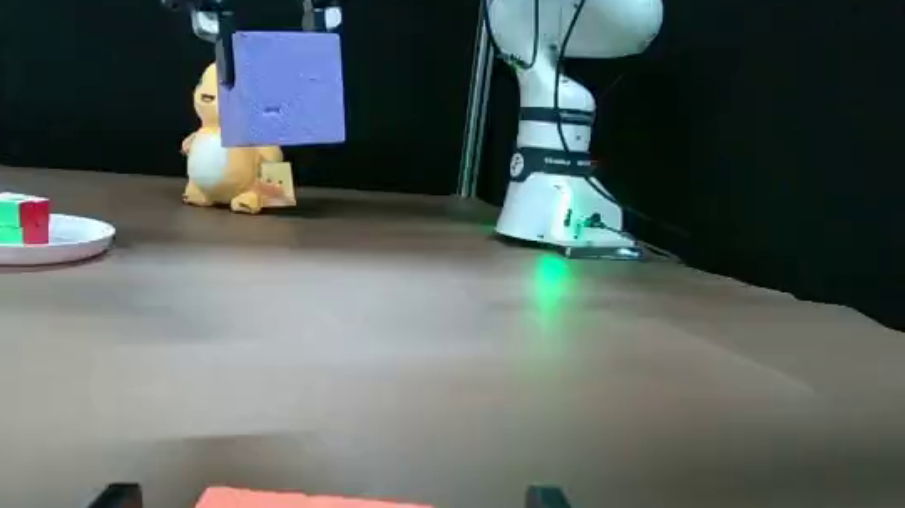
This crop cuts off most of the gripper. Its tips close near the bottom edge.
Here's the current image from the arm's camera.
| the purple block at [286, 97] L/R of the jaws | left |
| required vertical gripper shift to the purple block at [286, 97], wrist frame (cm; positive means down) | -12.7 |
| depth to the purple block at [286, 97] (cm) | 36.3 |
